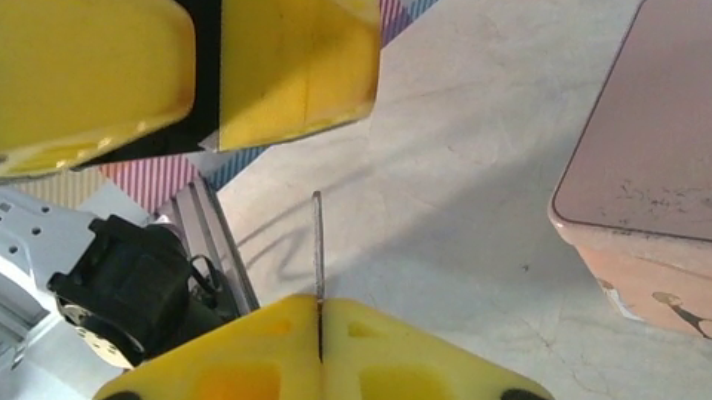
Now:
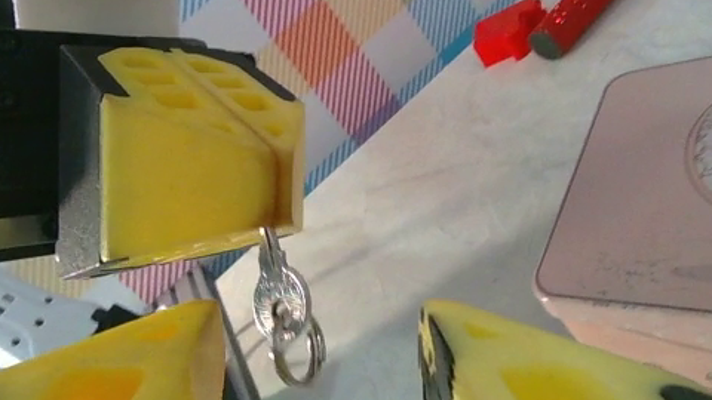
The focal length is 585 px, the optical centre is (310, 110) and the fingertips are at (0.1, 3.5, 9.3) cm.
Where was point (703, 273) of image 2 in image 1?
out of view
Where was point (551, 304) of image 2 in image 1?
[565, 230]
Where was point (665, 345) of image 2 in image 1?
[685, 277]
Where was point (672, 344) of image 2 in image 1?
[694, 276]
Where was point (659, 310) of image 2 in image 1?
[684, 241]
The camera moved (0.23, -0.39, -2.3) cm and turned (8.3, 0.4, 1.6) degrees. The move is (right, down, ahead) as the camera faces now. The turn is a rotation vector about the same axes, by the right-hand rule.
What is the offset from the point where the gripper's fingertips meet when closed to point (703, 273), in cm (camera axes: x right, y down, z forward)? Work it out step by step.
Same point in image 1: out of view, so can't triangulate
Depth by eye ≈ 24.5 cm
Right of the camera ≈ 16.7 cm
Down from the camera ≈ 6.9 cm
From the fingertips = (right, down, depth) − fingertips = (16.7, 6.9, 24.5) − (0.1, 3.5, 9.3) = (16.6, 3.4, 15.2) cm
Is that point where the fingertips would close? no
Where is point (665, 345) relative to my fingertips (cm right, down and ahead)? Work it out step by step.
Same point in image 1: (685, 277)
Lens distortion: small
Without the rotation = (685, 277) rotated by (-8.3, -0.4, -1.6) degrees = (705, 361)
Disparity in x = 705 − 665 = 40 px
Pixels from centre = 705 − 310 = 395 px
Depth = (focal length × move right − pixels from centre × move ahead) ÷ disparity = (585 × 0.23 − 395 × (-2.3)) ÷ 40 = (134.55 − (-908.5)) ÷ 40 = 1043.05 ÷ 40 = 26.1 cm
Right of the camera ≈ 16.1 cm
Down from the camera ≈ 10.6 cm
From the fingertips = (right, down, depth) − fingertips = (16.1, 10.6, 26.1) − (0.1, 3.5, 9.3) = (16.0, 7.1, 16.8) cm
Is that point where the fingertips would close? no
